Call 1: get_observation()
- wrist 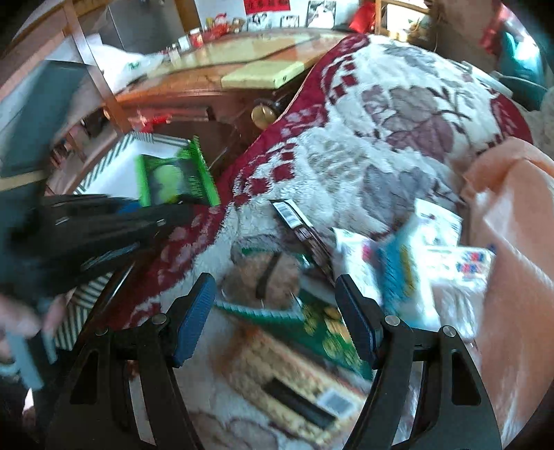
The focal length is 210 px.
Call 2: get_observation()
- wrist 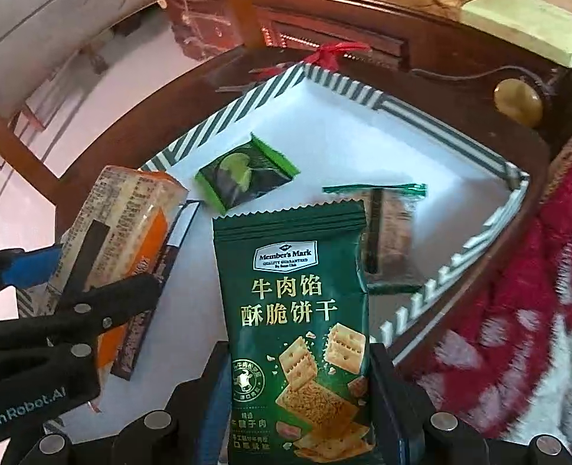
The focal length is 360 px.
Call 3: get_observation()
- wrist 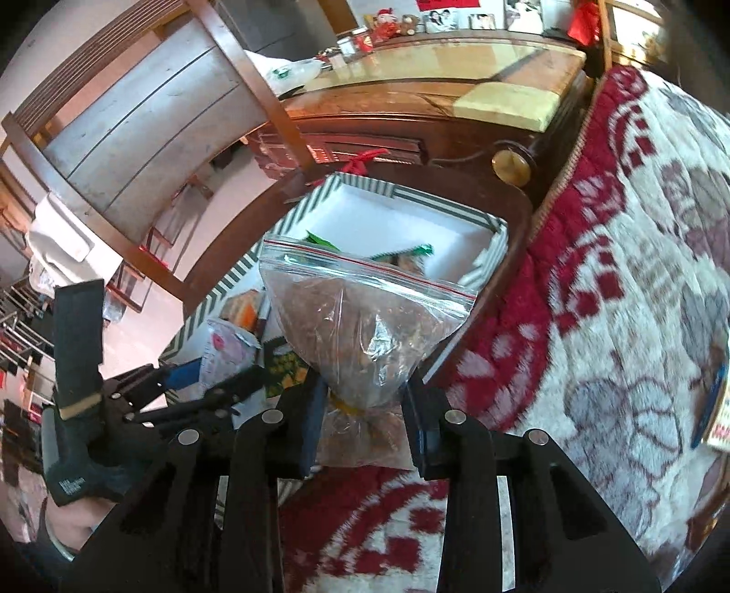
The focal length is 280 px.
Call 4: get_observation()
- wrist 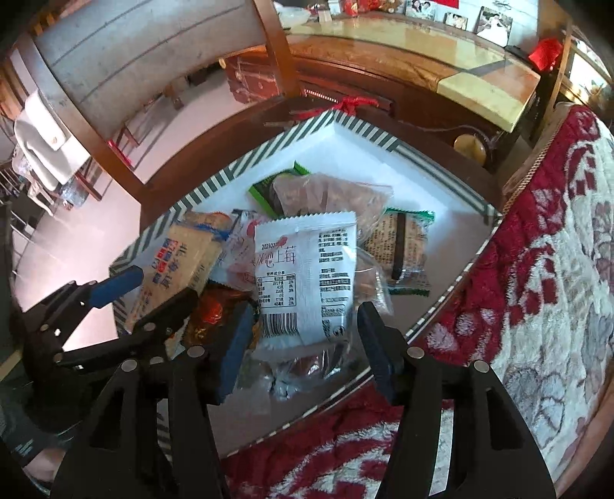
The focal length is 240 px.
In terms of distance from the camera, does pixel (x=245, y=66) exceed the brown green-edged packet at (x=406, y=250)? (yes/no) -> yes
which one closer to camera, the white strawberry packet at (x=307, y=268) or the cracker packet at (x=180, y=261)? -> the white strawberry packet
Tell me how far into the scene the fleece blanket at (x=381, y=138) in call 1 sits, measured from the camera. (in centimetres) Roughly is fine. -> ~29 cm
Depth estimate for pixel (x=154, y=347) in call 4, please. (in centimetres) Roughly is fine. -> ~10 cm
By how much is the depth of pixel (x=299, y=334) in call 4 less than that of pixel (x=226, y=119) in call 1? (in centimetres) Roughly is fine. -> 49 cm
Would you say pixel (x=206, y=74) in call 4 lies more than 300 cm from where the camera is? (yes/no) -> no
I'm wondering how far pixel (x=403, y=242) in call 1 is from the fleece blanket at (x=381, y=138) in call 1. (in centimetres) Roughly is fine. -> ~24 cm
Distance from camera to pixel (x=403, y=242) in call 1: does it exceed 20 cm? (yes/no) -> no
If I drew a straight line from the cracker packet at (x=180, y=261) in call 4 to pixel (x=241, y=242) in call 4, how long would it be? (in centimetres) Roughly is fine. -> ~5 cm
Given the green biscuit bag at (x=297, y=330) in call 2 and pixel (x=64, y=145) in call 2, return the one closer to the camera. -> the green biscuit bag at (x=297, y=330) in call 2
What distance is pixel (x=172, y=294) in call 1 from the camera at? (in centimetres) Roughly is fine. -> ~19 cm
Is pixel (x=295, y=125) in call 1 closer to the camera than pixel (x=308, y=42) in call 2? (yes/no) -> yes
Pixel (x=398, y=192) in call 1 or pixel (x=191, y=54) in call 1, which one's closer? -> pixel (x=398, y=192) in call 1
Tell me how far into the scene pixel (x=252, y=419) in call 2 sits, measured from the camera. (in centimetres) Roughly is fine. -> ~10 cm
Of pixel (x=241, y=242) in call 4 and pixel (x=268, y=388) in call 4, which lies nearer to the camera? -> pixel (x=268, y=388) in call 4
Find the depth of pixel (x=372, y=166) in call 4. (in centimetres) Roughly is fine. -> ~23 cm
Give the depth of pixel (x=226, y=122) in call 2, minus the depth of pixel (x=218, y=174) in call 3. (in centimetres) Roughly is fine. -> -170 cm
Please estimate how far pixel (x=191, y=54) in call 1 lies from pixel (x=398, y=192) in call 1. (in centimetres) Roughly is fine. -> ~129 cm
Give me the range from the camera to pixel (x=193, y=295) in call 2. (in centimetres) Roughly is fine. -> ~24 cm
